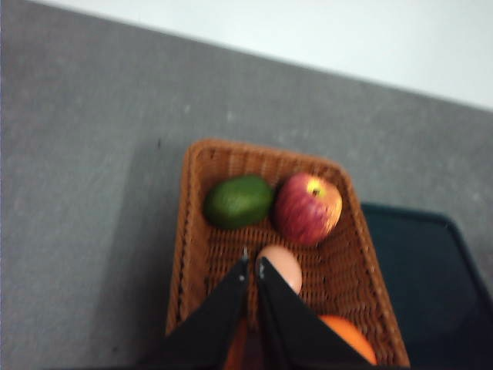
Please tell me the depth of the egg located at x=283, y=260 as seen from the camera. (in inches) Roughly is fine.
Depth: 13 inches.
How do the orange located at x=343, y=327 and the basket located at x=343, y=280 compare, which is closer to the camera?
The orange is nearer the lens.
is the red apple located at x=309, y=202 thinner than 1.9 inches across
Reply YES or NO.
NO.
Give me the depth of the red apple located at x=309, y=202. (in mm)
Approximately 353 millimeters.
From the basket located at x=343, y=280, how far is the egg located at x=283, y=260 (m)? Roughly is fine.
0.07 meters or so.
